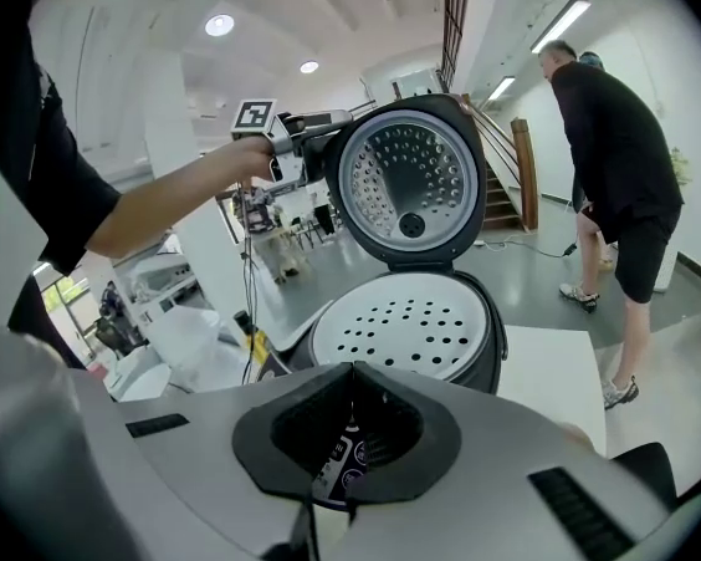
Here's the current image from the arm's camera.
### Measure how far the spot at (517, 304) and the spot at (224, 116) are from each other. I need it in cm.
Approx. 856 centimetres.

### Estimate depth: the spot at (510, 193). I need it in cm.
Approx. 196 centimetres.

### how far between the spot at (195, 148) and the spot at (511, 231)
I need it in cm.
Approx. 306 centimetres.

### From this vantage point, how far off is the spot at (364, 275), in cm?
Approx. 225 centimetres.

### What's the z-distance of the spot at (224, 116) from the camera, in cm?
Approx. 436 centimetres.

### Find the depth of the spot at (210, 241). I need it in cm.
Approx. 95 centimetres.

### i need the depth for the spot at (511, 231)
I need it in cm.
Approx. 180 centimetres.

